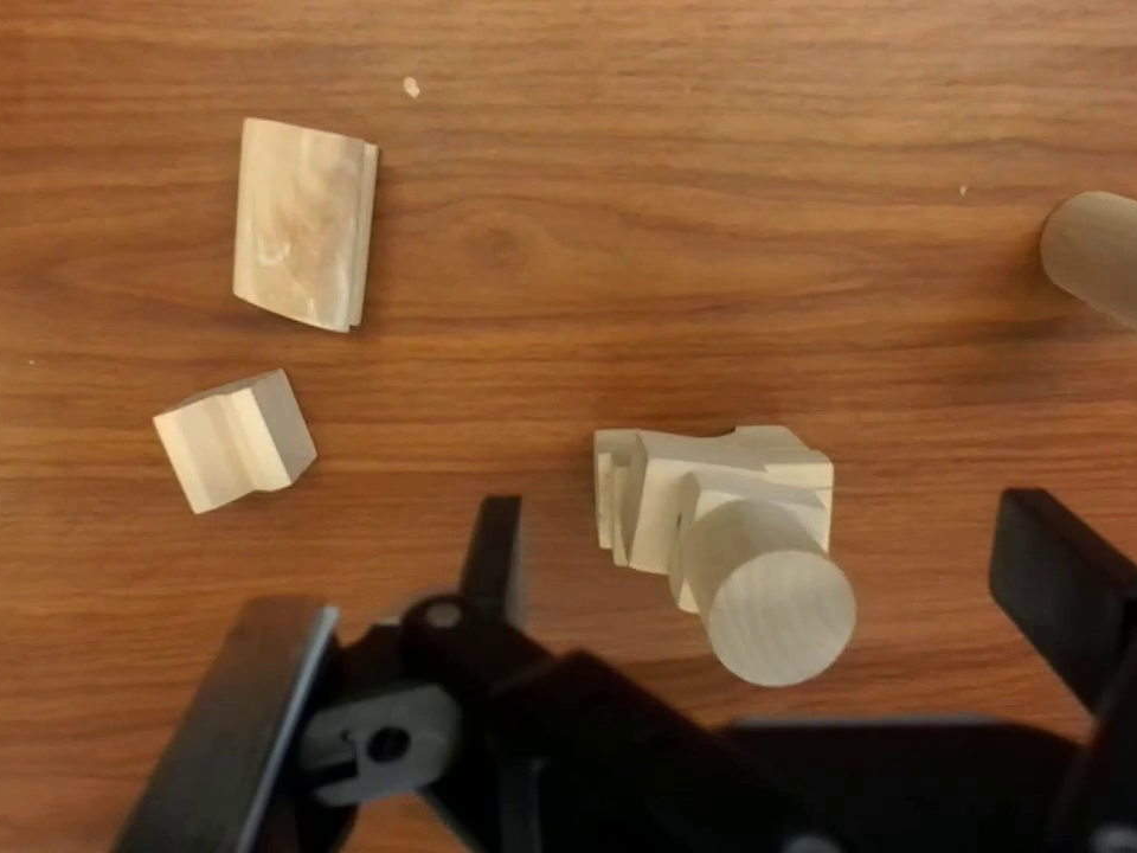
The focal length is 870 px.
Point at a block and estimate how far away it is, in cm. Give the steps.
Location: (303, 167)
Endpoints: (292, 319), (312, 129)
Apparent span = sqrt((312 - 292)**2 + (319 - 129)**2) = 191 px
Real span ~ 5.0 cm
Depth = focal length * real span / apparent span = 870 * 5.0 / 191 = 22.8 cm
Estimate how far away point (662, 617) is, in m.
0.297
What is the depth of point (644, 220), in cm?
26.4
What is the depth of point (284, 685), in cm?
9.8
